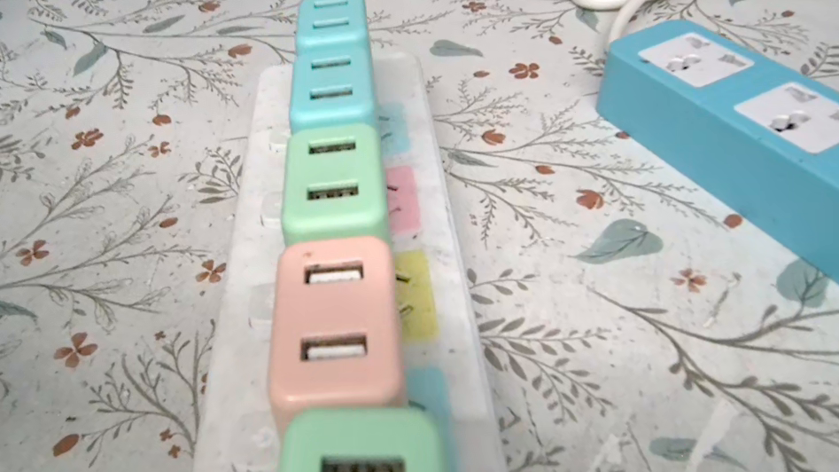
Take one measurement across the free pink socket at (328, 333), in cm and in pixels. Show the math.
Actual size ≈ 2.5 cm
Endpoints: (271, 339), (398, 327)
Size in the image = √((398 - 271)² + (339 - 327)²) = 128 px
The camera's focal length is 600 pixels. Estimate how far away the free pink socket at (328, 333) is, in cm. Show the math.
Distance = focal length × actual size / size in the image = 600 × 2.5 / 128 = 11.7 cm
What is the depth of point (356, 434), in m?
0.09
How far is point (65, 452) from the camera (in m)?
0.19
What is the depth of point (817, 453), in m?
0.17
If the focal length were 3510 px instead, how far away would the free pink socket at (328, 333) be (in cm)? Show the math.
Distance = focal length × actual size / size in the image = 3510 × 2.5 / 128 = 68.6 cm
